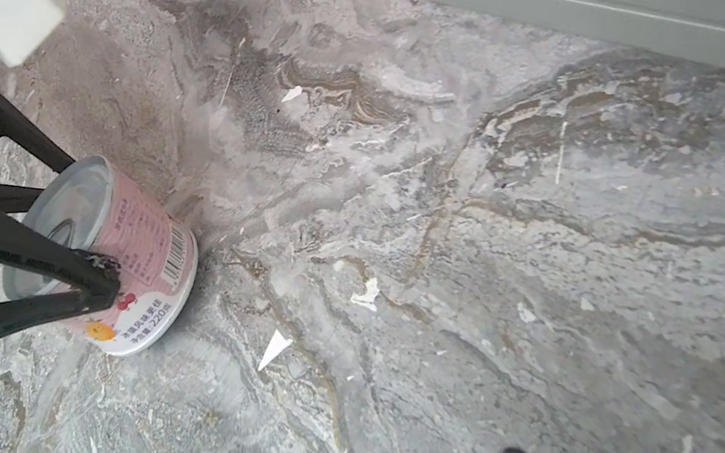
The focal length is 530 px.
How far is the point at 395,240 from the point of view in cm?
24.2

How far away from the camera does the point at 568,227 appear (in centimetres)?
22.2

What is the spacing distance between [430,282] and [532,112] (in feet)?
0.266

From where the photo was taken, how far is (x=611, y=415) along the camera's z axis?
0.198 meters

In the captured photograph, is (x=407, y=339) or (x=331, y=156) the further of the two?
(x=331, y=156)

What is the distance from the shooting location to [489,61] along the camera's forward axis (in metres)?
0.258

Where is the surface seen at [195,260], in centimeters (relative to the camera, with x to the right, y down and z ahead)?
(-8.5, 1.6, 25.5)

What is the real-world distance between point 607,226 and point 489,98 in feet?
0.231

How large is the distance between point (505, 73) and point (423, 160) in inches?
2.02

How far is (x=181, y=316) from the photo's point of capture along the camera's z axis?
0.866ft

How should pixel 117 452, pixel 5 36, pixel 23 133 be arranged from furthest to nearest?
1. pixel 117 452
2. pixel 23 133
3. pixel 5 36

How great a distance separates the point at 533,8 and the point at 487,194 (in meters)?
0.080

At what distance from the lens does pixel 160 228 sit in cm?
23.6

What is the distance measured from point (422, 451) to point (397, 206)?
93 mm

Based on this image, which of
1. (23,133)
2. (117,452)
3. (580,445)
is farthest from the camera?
(117,452)

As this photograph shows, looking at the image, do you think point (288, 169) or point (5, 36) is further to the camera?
point (288, 169)

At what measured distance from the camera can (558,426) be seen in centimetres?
20.2

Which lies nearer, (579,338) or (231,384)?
(579,338)

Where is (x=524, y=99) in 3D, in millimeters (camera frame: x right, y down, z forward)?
(66, -52, 246)

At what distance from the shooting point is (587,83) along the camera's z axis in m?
0.239

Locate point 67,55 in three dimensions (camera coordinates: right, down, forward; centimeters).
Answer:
(-24.9, -13.6, 39.2)

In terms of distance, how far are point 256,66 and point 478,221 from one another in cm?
15.9

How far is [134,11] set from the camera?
0.378 meters
